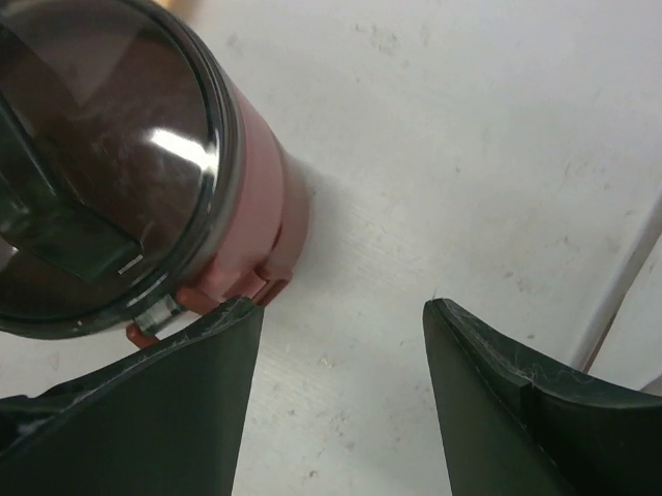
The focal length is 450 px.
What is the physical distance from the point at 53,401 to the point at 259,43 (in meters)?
0.357

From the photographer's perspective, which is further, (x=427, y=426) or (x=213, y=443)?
(x=427, y=426)

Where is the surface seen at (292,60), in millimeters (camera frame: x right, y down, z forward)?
(-31, -151, 361)

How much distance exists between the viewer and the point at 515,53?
0.334m

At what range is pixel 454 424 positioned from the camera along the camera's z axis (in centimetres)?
11.0

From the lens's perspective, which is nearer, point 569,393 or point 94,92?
point 569,393

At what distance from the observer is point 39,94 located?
171 mm

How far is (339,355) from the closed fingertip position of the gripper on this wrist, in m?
0.193

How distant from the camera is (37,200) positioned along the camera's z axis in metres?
0.141

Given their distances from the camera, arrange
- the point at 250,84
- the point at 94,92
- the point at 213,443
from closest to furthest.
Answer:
the point at 213,443, the point at 94,92, the point at 250,84

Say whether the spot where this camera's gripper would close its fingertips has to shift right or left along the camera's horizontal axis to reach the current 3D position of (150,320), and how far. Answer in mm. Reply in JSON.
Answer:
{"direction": "left", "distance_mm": 71}

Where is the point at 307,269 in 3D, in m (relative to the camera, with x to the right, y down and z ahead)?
(-0.017, 0.016, 0.343)

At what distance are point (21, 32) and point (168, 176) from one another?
0.082 meters

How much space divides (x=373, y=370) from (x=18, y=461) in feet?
0.969

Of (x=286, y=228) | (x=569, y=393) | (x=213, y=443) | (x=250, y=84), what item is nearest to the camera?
(x=569, y=393)

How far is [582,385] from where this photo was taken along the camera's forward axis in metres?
0.072

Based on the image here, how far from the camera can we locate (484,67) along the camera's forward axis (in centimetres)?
33.7

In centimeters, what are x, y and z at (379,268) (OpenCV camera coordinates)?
(3.6, 1.5, 33.4)

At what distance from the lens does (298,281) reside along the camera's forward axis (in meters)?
0.343

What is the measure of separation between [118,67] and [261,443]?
27.0 centimetres

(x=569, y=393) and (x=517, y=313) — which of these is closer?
(x=569, y=393)

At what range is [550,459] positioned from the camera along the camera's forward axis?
5.9cm

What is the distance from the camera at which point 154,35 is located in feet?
0.576

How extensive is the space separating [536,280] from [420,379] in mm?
110

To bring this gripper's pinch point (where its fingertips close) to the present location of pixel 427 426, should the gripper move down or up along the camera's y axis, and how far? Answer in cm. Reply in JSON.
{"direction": "down", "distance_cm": 11.0}

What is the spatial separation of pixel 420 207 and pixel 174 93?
20.8 centimetres

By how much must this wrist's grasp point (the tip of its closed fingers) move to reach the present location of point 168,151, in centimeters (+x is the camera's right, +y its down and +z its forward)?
(-6.3, -5.4, 2.0)
